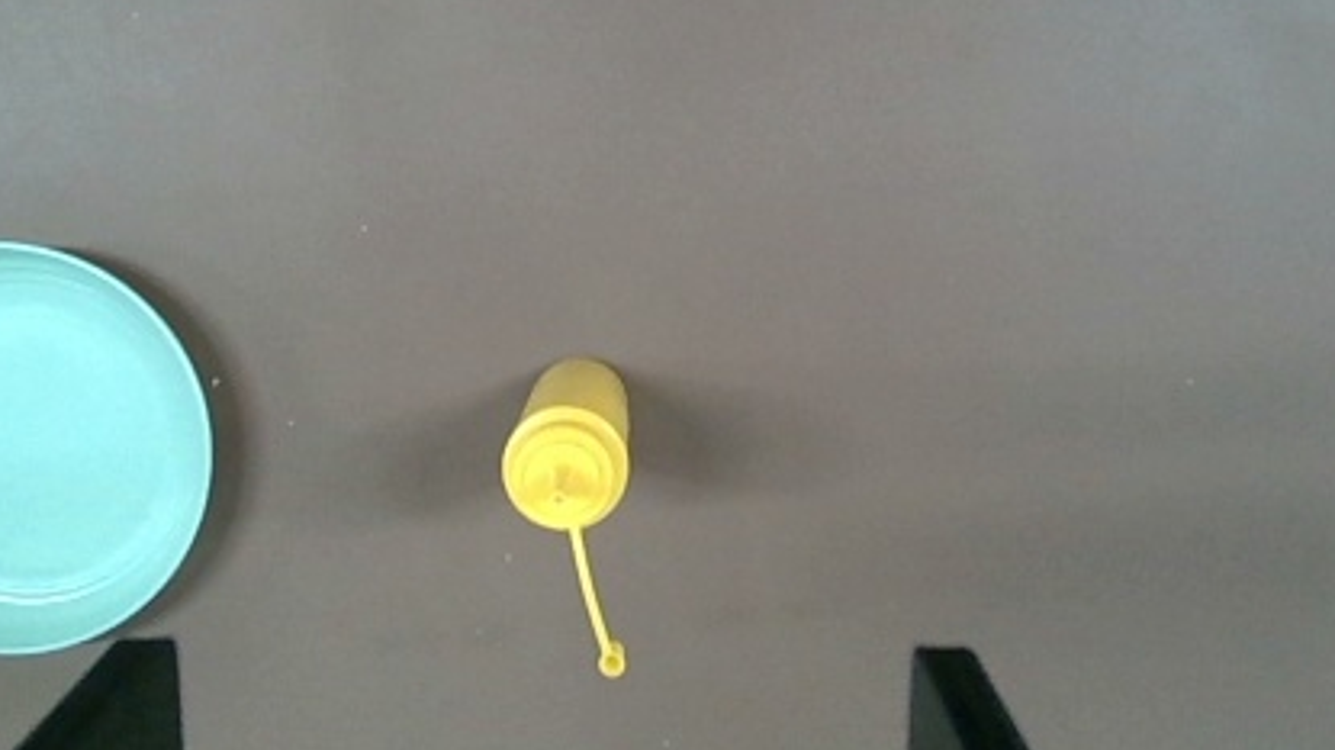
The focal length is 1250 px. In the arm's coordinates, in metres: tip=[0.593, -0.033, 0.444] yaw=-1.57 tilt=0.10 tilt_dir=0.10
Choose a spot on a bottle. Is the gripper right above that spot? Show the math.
Bottle: pixel (567, 442)
Going straight down, the gripper lands at: (617, 324)
Offset right in the picture ≈ -0.016 m
Offset up in the picture ≈ -0.028 m
Picture right, in the arm's axes = (cos(yaw), sin(yaw)) = (cos(-1.57), sin(-1.57)) = (0.001, -1.000)
Picture up, in the arm's axes = (-sin(yaw), cos(yaw)) = (1.000, 0.001)
Move = offset right × picture right + offset up × picture up = -0.016 × (0.001, -1.000) + (-0.028) × (1.000, 0.001) = (-0.028, 0.016) m
Target = tip + move = (0.593, -0.033) + (-0.028, 0.016) = (0.565, -0.017) m
Length of the move = √((-0.028)² + 0.016²) = 0.032 m
Lined up (within 0.02 m)? 0.032 ≥ 0.02, so no
